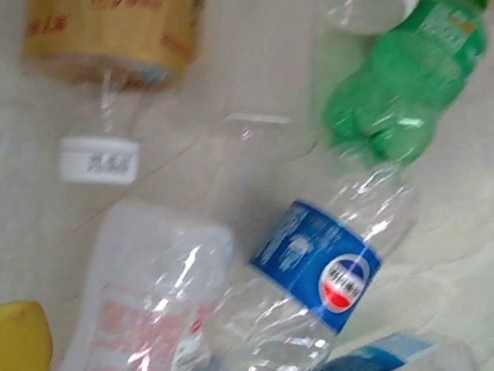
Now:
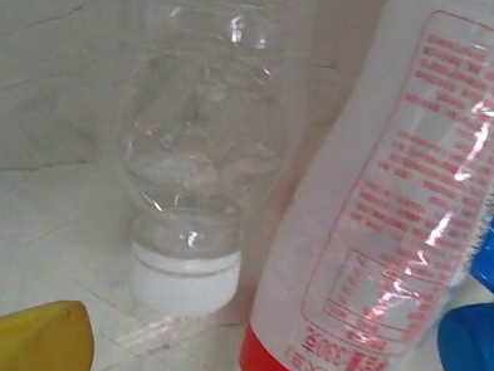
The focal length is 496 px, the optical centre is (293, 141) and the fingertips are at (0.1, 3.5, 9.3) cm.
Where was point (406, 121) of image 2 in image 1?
[97, 360]
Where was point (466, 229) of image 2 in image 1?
out of view
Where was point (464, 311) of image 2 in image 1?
out of view
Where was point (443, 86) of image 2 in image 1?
[116, 333]
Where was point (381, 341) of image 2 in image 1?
out of view
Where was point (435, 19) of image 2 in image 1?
[105, 291]
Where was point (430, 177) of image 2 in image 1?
out of view
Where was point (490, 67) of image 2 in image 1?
[143, 316]
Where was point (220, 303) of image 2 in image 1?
out of view
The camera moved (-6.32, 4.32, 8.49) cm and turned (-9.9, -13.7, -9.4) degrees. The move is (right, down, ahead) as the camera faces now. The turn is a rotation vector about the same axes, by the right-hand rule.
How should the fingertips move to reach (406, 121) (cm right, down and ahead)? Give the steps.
In image 1: (97, 360)
Lens distortion: small
With the camera's turn undone = (97, 360) rotated by (9.9, 13.7, 9.4) degrees = (208, 232)
Disparity in x = 208 - 406 = -198 px
Pixels from centre = 208 - 293 = -85 px
Depth = (focal length * move right - pixels from centre * move ahead) / disparity = (496 * (-6.32) - (-85) * 8.49) / (-198) = (-3134.72 - (-721.65)) / (-198) = -2413.07 / (-198) = 12.2 cm
Right of the camera = (x - centre x) * depth / focal length = (406 - 293) * 12.2 / 496 = 2.8 cm
Down from the camera = (y - centre y) * depth / focal length = (121 - 141) * 12.2 / 496 = -0.5 cm
From the fingertips = (right, down, depth) - fingertips = (2.8, -0.5, 12.2) - (0.1, 3.5, 9.3) = (2.7, -4.0, 2.9) cm
Would closing now pinch that exact spot? no
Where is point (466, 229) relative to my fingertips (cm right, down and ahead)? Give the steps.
In image 1: out of view, so can't triangulate
Depth ≈ 12.3 cm
Right of the camera = (x - centre x) * depth / focal length = (466 - 293) * 12.3 / 496 = 4.3 cm
Down from the camera = (y - centre y) * depth / focal length = (229 - 141) * 12.3 / 496 = 2.2 cm
From the fingertips = (right, down, depth) - fingertips = (4.3, 2.2, 12.3) - (0.1, 3.5, 9.3) = (4.2, -1.3, 3.0) cm
Would closing now pinch that exact spot? no
